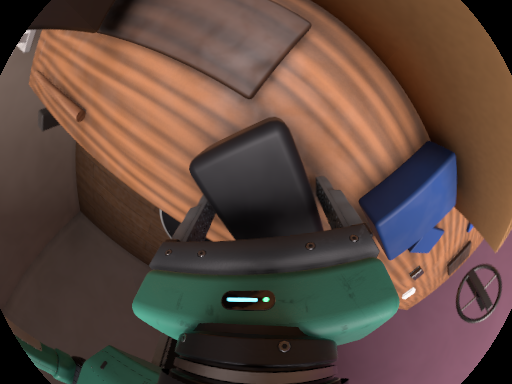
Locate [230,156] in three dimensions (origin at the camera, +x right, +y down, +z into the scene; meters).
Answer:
(-0.017, -0.023, 0.107)

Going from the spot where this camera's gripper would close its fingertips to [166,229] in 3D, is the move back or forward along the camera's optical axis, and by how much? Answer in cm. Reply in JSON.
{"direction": "forward", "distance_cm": 68.8}

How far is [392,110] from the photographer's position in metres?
0.12

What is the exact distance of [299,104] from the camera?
0.13 metres

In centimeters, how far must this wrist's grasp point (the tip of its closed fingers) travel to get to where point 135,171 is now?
16.2

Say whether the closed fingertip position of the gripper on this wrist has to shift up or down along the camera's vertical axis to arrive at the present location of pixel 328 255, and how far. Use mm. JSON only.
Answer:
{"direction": "down", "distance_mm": 26}

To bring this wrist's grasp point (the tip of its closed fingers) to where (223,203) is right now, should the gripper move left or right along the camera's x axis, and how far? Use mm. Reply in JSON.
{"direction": "left", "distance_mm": 33}

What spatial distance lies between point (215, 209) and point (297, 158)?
73mm

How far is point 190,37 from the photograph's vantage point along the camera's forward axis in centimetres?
9.1

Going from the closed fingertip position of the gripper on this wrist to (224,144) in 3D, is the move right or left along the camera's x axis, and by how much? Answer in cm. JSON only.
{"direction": "left", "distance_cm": 2.9}

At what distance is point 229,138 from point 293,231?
3.49 inches

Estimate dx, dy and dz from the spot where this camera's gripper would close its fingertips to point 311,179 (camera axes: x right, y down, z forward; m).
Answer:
(0.048, -0.013, 0.001)

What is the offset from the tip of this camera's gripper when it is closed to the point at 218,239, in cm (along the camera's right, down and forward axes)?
(-5.9, 6.3, 5.2)

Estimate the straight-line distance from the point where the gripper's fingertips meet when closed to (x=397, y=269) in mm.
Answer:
350

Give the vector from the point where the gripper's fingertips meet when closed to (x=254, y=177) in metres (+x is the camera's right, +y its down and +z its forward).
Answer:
(-0.010, -0.010, -0.051)

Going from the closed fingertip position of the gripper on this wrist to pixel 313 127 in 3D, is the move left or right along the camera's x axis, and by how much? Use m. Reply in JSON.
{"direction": "right", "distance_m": 0.043}

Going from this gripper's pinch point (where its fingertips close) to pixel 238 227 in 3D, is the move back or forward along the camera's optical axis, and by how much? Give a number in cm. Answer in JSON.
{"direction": "back", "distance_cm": 2.8}

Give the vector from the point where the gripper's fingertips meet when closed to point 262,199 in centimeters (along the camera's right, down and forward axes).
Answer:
(-0.4, 0.5, -4.3)

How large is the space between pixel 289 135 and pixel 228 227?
0.09 metres

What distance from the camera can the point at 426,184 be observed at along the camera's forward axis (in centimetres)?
10.4
